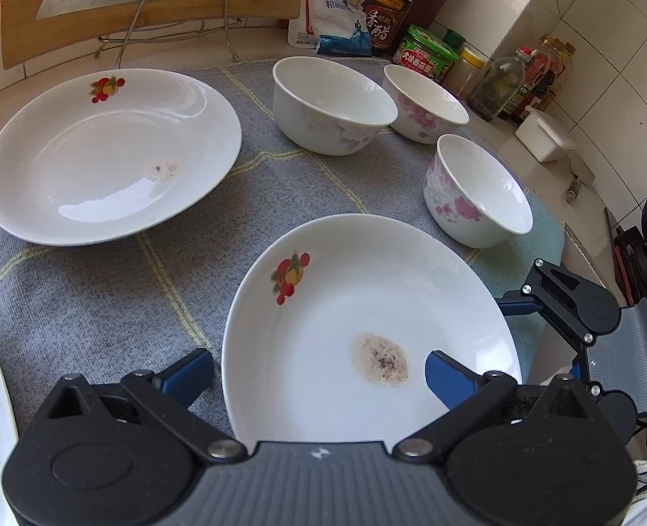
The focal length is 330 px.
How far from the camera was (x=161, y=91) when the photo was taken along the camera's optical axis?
0.696 feet

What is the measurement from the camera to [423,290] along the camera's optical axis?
0.679 feet

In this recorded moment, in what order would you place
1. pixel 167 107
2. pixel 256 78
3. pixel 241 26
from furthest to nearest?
pixel 241 26 > pixel 256 78 > pixel 167 107

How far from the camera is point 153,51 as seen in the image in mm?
279

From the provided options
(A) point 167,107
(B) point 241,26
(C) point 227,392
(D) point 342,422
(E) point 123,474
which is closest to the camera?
(E) point 123,474

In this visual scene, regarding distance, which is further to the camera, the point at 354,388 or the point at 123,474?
the point at 354,388

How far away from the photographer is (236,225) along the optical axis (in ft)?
0.64

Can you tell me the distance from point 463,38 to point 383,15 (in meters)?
0.18

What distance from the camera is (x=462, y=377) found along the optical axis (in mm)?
101

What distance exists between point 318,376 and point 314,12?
0.47 metres

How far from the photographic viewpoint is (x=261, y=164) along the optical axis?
227mm

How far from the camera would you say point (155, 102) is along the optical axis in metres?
0.21

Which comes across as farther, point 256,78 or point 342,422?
point 256,78

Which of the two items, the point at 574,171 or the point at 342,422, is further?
the point at 574,171

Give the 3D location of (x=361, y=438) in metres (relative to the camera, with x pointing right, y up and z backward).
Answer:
(0.019, -0.089, -0.147)

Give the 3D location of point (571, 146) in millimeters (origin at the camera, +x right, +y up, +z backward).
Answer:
(546, 263, -528)

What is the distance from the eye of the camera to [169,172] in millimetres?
192

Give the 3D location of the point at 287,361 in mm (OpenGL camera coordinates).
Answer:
(-18, -48, -155)

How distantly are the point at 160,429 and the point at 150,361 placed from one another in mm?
82

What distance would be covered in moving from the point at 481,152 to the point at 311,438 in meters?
0.28

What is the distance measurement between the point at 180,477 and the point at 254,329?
9.9cm

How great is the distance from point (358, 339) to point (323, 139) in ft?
0.49

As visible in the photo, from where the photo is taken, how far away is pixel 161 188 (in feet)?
0.60
